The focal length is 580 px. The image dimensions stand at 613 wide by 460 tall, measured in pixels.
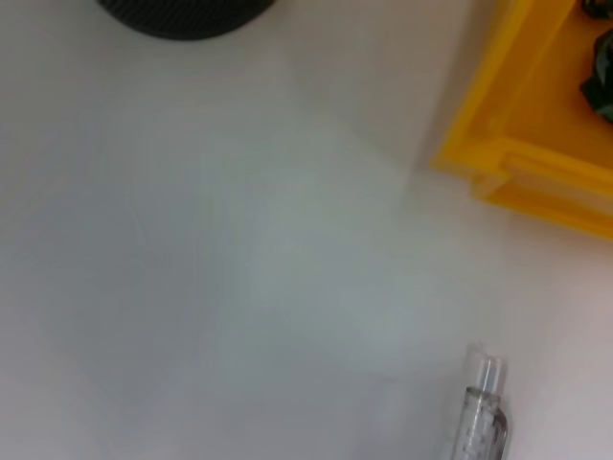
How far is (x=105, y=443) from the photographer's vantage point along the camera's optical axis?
0.190 meters

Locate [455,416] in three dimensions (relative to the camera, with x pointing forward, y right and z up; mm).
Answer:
(192, 47, -61)

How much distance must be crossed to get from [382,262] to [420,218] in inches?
0.79

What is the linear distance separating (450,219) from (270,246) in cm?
6.2

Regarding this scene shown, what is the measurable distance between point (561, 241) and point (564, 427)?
2.41 inches

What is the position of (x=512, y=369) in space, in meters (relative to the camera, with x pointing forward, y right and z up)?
(0.194, 0.066, -0.046)

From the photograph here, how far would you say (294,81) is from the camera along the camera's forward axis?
0.200 meters

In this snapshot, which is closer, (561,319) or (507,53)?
(507,53)

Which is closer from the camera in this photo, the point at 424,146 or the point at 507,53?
the point at 507,53

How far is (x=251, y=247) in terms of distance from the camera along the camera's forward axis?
0.196 metres

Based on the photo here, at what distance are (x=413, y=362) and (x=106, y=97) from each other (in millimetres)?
137

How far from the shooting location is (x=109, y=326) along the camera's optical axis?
0.634 ft

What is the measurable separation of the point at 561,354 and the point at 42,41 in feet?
0.671

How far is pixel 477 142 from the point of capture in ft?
0.443

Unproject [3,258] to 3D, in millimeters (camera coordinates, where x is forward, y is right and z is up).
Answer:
(194, -103, -9)

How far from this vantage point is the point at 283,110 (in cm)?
20.0

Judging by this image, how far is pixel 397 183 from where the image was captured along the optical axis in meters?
0.198

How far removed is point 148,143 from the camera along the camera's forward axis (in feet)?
0.650

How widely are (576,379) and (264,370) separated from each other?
0.338 feet

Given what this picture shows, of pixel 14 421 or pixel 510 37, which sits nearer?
pixel 510 37

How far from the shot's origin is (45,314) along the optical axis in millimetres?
193
